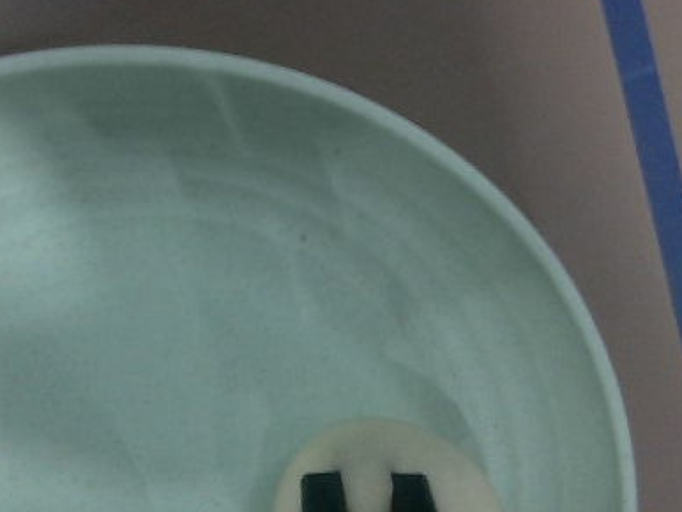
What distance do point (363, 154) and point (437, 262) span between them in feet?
0.096

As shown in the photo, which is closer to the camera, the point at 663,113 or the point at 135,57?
the point at 135,57

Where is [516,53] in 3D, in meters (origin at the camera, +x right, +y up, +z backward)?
(0.038, 0.044, -0.179)

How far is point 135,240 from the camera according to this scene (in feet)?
0.523

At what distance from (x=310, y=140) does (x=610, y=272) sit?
8.5 cm

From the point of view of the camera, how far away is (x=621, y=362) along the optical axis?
0.652 ft

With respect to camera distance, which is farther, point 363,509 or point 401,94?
point 401,94

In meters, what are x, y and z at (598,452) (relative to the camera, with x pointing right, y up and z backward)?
(0.053, -0.041, -0.172)

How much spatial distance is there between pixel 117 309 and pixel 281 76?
0.058 meters

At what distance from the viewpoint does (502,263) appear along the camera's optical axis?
0.163m

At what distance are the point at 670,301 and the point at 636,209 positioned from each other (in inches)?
0.97

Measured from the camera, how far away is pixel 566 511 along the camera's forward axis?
7.00 inches

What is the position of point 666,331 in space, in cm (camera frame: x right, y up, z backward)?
(7.8, -1.8, -20.1)

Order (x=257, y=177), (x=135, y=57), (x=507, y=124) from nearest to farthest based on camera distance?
1. (x=135, y=57)
2. (x=257, y=177)
3. (x=507, y=124)

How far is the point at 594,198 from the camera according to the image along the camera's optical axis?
0.190 metres

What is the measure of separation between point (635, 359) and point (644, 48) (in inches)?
2.87

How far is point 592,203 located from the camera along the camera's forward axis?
190mm

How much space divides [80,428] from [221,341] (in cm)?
3.3

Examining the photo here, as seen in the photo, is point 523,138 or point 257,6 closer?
point 257,6

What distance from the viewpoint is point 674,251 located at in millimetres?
198

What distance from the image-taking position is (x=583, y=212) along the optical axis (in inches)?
7.46

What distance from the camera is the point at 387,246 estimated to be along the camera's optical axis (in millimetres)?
167

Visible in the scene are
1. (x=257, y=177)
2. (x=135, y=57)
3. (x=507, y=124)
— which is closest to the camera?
(x=135, y=57)
